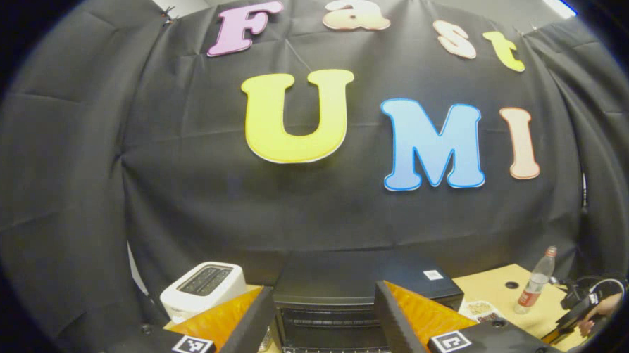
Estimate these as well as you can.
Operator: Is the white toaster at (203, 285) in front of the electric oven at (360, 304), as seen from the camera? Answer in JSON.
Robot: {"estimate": false}
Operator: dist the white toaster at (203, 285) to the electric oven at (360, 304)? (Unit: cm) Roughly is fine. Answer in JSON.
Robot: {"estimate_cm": 34}
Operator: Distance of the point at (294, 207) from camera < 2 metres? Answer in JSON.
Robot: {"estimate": true}
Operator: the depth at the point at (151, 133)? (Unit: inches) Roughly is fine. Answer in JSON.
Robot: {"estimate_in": 26}
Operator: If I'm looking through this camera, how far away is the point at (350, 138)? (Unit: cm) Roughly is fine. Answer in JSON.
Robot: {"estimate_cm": 65}
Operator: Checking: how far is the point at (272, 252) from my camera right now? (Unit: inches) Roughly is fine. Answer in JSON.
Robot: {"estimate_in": 26}
